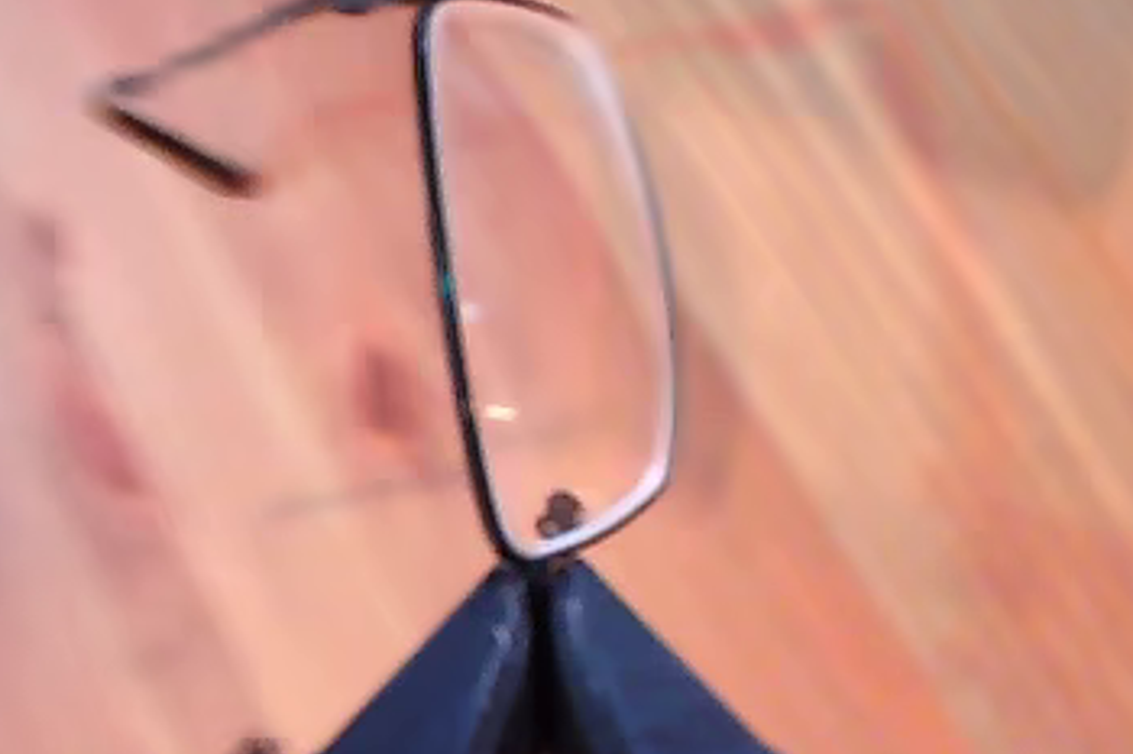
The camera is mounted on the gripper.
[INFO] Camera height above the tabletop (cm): 15.5
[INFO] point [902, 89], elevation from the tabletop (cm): 0.0
